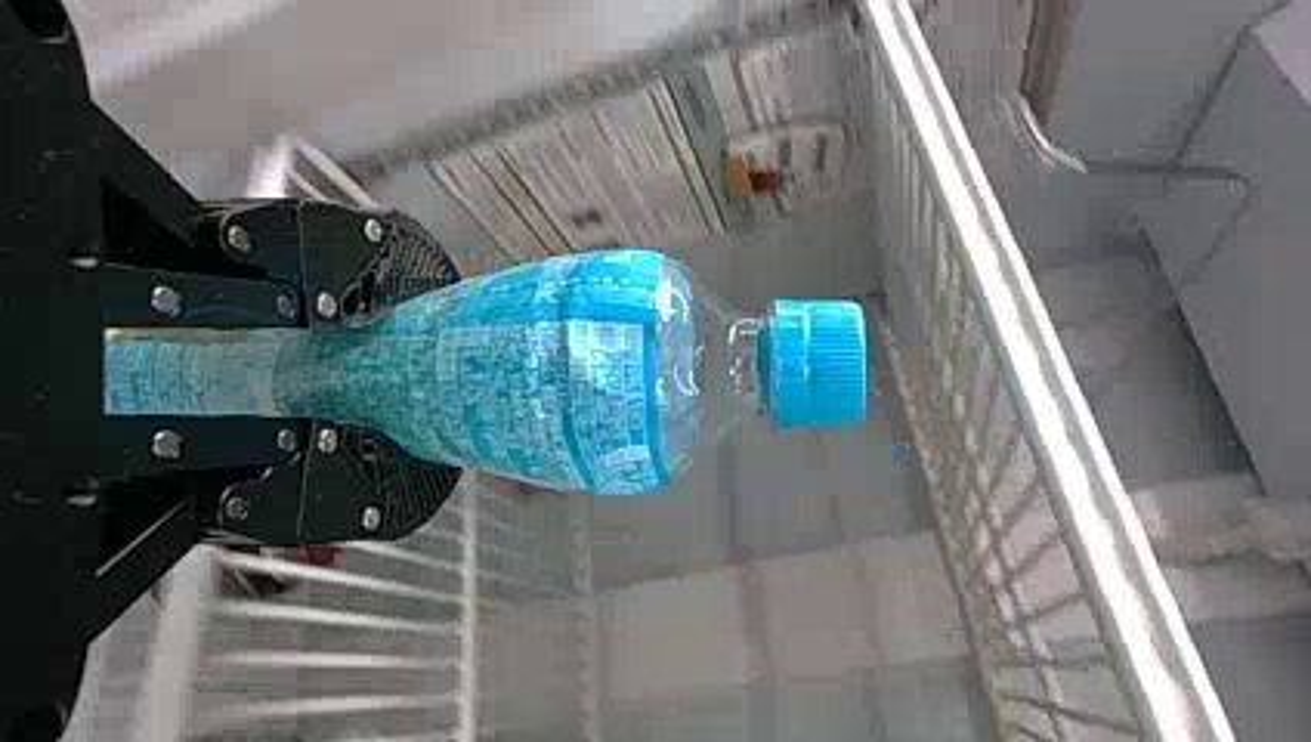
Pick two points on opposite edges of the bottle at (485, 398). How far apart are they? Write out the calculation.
Physical size ≈ 4.0 cm
Edge pixels: (485, 276), (485, 468)
Apparent size = 468 - 276 = 192 px
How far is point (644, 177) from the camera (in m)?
0.405
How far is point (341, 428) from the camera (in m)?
0.141
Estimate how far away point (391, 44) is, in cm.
30.9
